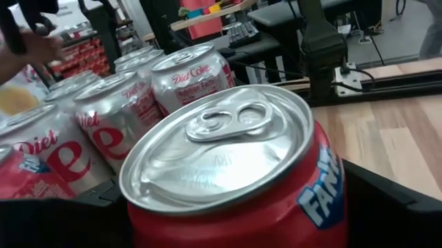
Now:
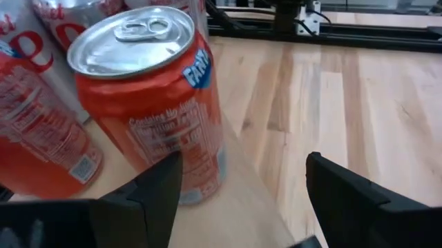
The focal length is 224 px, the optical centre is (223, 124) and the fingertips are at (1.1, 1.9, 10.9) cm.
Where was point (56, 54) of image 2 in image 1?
[94, 159]
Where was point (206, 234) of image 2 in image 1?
out of view
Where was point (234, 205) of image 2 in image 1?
out of view
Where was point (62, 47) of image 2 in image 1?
[99, 151]
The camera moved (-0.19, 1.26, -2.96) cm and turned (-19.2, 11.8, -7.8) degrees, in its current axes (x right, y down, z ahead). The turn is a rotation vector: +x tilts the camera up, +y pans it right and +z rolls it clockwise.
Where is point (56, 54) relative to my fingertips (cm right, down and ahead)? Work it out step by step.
Same point in image 1: (94, 159)
Lens distortion: small
Corrected for the turn = (94, 159) rotated by (19.2, -11.8, 7.8) degrees = (21, 58)
Disparity in x = 21 - 56 = -35 px
Pixels from centre = 21 - 223 = -202 px
Depth = (focal length × move right - pixels from centre × move ahead) / disparity = (224 × (-0.19) - (-202) × (-2.96)) / (-35) = (-42.56 - 597.92) / (-35) = -640.48 / (-35) = 18.3 cm
Right of the camera ≈ -13.9 cm
Down from the camera ≈ -5.8 cm
From the fingertips = (right, down, depth) - fingertips = (-13.9, -5.8, 18.3) - (1.1, 1.9, 10.9) = (-15.0, -7.7, 7.4) cm
Would the fingertips close on that exact spot? no
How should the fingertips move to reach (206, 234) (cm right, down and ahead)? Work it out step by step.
Same point in image 1: out of view, so can't triangulate
Estimated depth ≈ 15.2 cm
Right of the camera = (x - centre x) × depth / focal length = (206 - 223) × 15.2 / 224 = -1.2 cm
Down from the camera = (y - centre y) × depth / focal length = (234 - 124) × 15.2 / 224 = 7.5 cm
From the fingertips = (right, down, depth) - fingertips = (-1.2, 7.5, 15.2) - (1.1, 1.9, 10.9) = (-2.3, 5.6, 4.3) cm
Would the fingertips close on that exact spot? no
